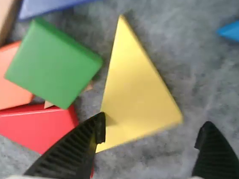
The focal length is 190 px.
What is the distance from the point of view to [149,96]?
11.7cm

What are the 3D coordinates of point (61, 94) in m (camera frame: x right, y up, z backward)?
(-0.032, -0.002, -0.106)

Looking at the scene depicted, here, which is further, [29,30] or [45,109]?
[45,109]

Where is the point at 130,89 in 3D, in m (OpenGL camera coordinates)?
(0.007, 0.000, -0.115)

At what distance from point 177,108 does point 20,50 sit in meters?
0.10

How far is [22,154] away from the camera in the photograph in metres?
0.15

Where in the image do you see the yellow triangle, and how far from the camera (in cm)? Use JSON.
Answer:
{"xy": [135, 94], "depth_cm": 11.7}

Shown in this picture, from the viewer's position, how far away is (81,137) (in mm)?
100

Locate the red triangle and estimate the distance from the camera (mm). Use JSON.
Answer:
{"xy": [31, 125], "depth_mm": 126}

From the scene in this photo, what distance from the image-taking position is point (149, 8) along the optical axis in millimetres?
98

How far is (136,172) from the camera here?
15.6cm

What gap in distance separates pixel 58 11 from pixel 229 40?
3.59 inches

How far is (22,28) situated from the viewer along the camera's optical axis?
0.343 ft

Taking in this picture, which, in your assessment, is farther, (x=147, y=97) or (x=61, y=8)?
(x=147, y=97)

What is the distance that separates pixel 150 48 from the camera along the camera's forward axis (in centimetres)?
10.7

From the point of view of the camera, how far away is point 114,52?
0.10 metres

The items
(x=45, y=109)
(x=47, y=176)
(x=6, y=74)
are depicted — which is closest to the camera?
(x=47, y=176)

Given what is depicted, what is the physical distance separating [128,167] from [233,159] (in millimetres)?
86

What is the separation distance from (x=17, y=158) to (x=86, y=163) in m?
0.10
